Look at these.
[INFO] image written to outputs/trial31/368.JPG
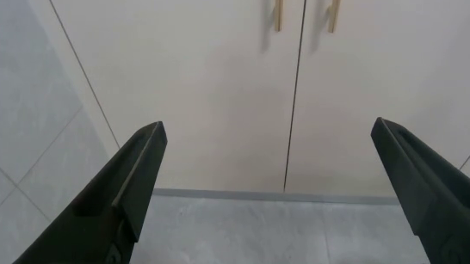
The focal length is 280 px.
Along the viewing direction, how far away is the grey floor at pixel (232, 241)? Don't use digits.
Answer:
Seventy-five centimetres
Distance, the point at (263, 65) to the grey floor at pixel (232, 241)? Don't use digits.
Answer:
Forty-nine centimetres
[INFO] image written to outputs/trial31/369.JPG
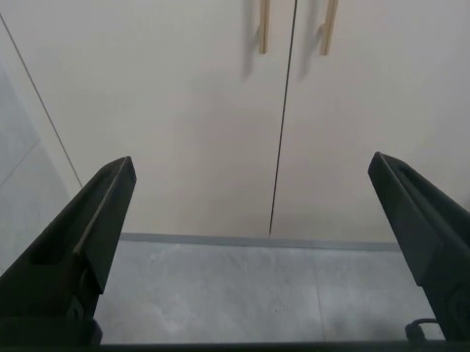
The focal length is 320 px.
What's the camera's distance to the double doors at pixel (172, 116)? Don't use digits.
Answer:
Fifty-one centimetres
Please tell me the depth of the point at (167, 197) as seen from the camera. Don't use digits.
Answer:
Sixty-four centimetres
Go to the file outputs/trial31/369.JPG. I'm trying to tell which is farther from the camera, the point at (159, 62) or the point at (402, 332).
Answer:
The point at (402, 332)
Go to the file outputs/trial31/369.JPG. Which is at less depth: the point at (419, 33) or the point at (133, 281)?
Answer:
The point at (419, 33)
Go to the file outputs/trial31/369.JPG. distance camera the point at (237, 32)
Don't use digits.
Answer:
Forty-one centimetres
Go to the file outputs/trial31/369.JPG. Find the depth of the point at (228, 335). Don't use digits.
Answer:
Sixty-eight centimetres
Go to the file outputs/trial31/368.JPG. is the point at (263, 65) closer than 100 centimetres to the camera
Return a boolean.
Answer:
True
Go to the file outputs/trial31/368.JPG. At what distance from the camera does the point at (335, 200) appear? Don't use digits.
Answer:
Eighty-one centimetres
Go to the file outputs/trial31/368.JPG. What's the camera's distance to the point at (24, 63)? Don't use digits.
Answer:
Forty-five centimetres
